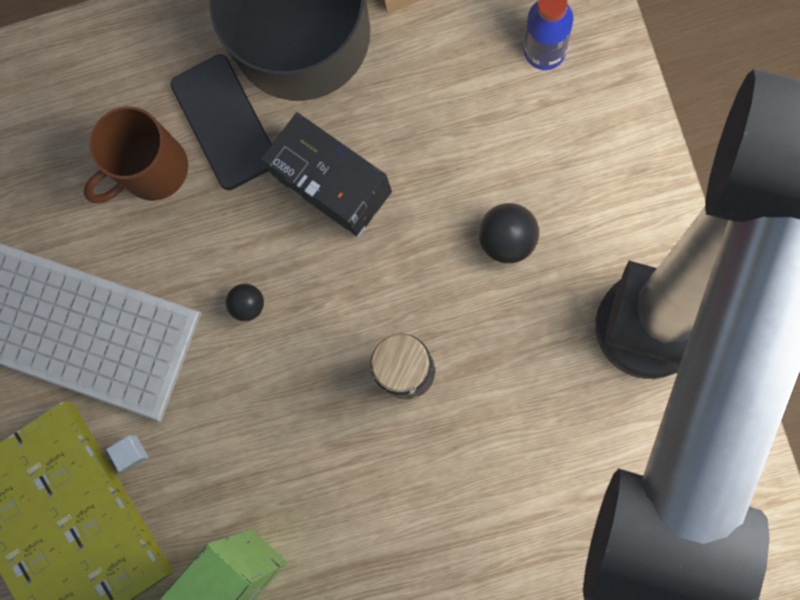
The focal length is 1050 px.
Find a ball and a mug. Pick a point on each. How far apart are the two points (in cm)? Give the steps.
Ball: pixel (508, 233), depth ≈ 111.3 cm
Mug: pixel (132, 152), depth ≈ 122.3 cm
Offset in the image plane ≈ 43.9 cm
Depth offset = 122.3 − 111.3 = 11.0 cm
Straight-line distance = √(offset in the image plane² + depth offset²) = √(43.9² + 11.0²) = 45.3 cm
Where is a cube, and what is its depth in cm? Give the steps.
Pixel: (127, 453)
Edges: (113, 461), (141, 445)
Size in the image = √((141 − 113)² + (461 − 445)²) = 32 px
Physical size ≈ 3.4 cm
Depth = focal length × physical size / size in the image = 1050 × 3.4 / 32 = 111.6 cm
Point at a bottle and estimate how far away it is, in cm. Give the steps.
Pixel: (548, 33)
Edges: (526, 32), (569, 36)
Size in the image = √((569 − 526)² + (36 − 32)²) = 43 px
Physical size ≈ 4.6 cm
Depth = focal length × physical size / size in the image = 1050 × 4.6 / 43 = 112.3 cm
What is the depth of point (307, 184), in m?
1.124
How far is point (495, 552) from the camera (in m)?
1.131
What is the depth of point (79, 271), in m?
1.198
